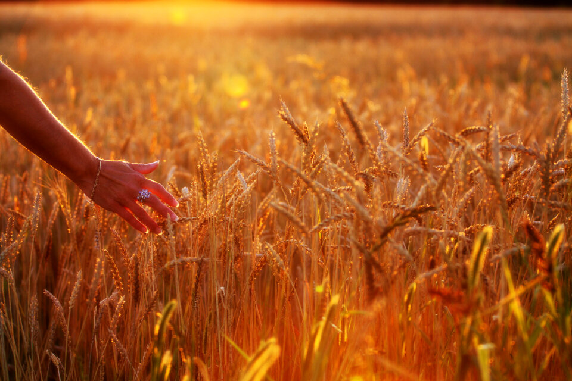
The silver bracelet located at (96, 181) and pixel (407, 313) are 50cm apart.
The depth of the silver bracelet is 104cm.
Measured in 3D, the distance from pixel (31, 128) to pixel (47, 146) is 4cm.
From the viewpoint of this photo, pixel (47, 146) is 101cm away.
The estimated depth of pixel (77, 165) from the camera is 103cm.
